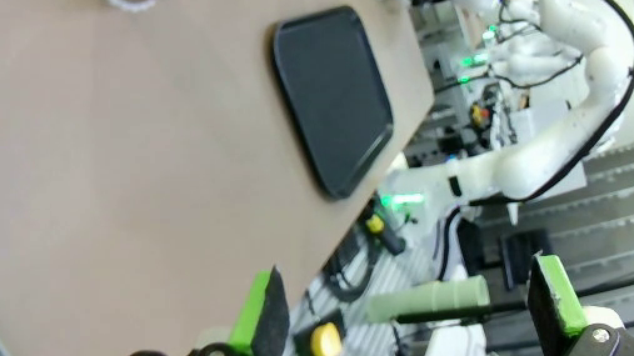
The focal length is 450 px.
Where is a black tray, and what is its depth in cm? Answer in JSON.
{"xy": [327, 70], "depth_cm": 70.2}
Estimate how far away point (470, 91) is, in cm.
247.3
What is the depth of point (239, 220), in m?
0.448
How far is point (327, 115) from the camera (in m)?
0.669
